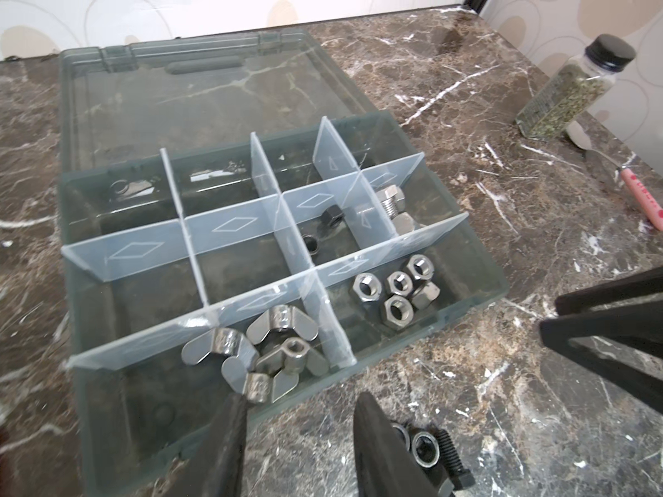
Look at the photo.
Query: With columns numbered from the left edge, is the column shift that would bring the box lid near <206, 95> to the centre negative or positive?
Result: positive
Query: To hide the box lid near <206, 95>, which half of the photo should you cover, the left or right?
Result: left
